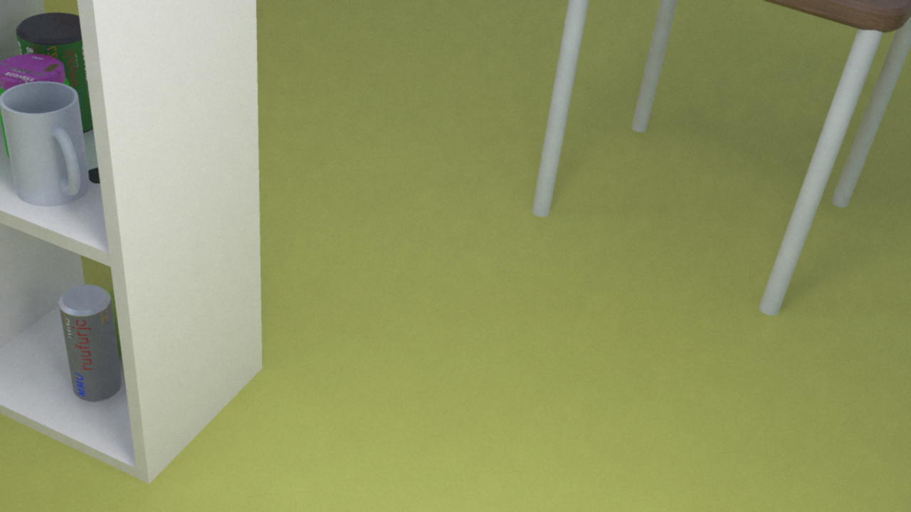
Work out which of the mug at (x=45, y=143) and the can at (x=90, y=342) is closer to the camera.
the mug
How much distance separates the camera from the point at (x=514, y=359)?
approximately 128.1 cm
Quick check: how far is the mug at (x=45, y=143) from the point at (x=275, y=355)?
approximately 43.5 cm
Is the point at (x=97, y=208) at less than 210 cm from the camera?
yes
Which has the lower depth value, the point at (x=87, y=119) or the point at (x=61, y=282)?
the point at (x=87, y=119)
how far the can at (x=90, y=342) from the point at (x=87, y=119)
approximately 23.9 cm
